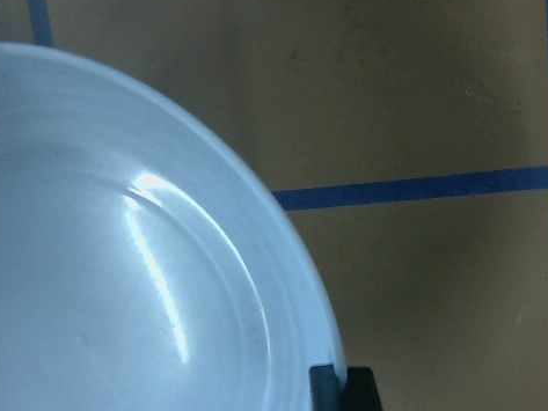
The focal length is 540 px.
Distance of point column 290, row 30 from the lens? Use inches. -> 9.5 in.
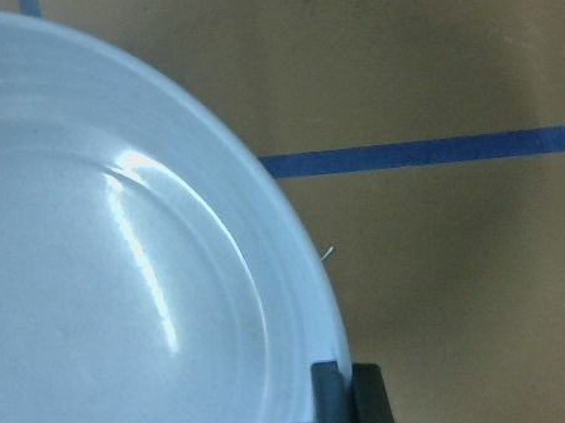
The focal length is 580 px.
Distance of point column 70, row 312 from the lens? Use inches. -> 8.0 in.
